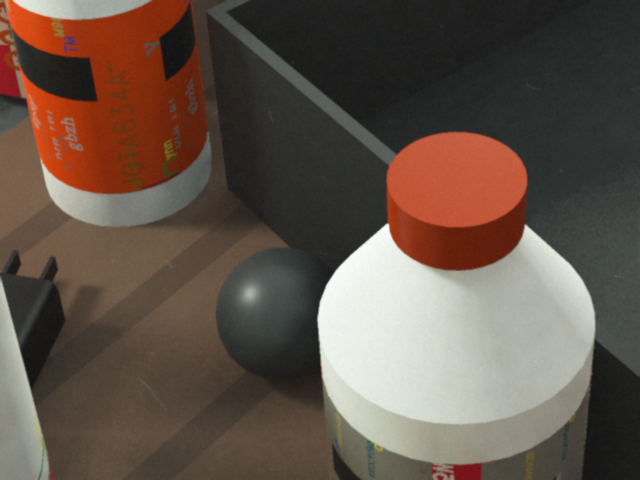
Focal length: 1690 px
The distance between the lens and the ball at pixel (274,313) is 48.4 cm.
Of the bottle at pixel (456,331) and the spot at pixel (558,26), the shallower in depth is the bottle at pixel (456,331).
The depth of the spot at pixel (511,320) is 36.7 cm.
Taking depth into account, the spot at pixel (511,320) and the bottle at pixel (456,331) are 1.2 cm apart.
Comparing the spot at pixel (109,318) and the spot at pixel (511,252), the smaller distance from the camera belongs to the spot at pixel (511,252).
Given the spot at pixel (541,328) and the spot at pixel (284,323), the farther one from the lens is the spot at pixel (284,323).
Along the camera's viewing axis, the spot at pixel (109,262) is 55.2 cm out.
